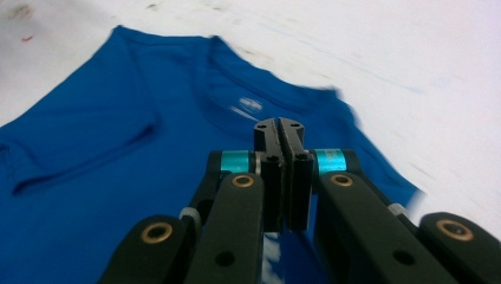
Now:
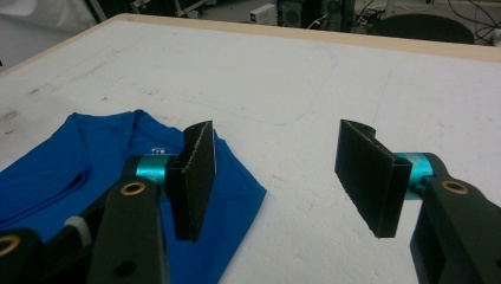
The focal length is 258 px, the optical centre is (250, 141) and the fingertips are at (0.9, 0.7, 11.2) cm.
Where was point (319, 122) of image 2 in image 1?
[466, 93]
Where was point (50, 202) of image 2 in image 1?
[115, 158]
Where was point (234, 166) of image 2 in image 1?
[360, 142]
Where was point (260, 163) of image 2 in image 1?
[395, 145]
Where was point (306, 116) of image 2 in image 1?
[447, 81]
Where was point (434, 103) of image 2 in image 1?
out of view
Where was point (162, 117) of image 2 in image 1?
[242, 50]
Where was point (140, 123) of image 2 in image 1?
[215, 56]
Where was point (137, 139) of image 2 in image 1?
[215, 79]
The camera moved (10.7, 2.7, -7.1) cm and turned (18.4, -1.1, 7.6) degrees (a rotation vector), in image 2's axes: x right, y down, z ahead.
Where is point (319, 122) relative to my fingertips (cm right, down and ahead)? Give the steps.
Match in image 1: (466, 93)
Lens distortion: small
Without the rotation = (466, 93) rotated by (-18.4, 1.1, -7.6) degrees = (466, 148)
Parallax in x = 466 - 319 = 147 px
Pixels from centre = 466 - 250 = 216 px
Depth = (focal length · move right - pixels from centre · move ahead) / parallax = (258 · 10.7 - 216 · (-7.1)) / 147 = (2760.6 - (-1533.6)) / 147 = 4294.2 / 147 = 29.2 cm
Right of the camera = (x - centre x) · depth / focal length = (319 - 250) · 29.2 / 258 = 7.8 cm
Down from the camera = (y - centre y) · depth / focal length = (122 - 141) · 29.2 / 258 = -2.2 cm
Offset = (right, down, depth) - fingertips = (7.8, -2.2, 29.2) - (0.9, 0.7, 11.2) = (6.9, -2.9, 18.0) cm
Would the fingertips close on that exact spot? no
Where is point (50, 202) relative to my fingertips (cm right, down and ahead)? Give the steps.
Match in image 1: (115, 158)
Lens distortion: small
Without the rotation = (115, 158) rotated by (-18.4, 1.1, -7.6) degrees = (119, 265)
Parallax in x = 119 - 50 = 69 px
Pixels from centre = 119 - 250 = -131 px
Depth = (focal length · move right - pixels from centre · move ahead) / parallax = (258 · 10.7 - (-131) · (-7.1)) / 69 = (2760.6 - 930.1) / 69 = 1830.5 / 69 = 26.5 cm
Right of the camera ≈ -20.8 cm
Down from the camera ≈ 6.4 cm
Offset = (right, down, depth) - fingertips = (-20.8, 6.4, 26.5) - (0.9, 0.7, 11.2) = (-21.7, 5.7, 15.3) cm
Would the fingertips close on that exact spot? no
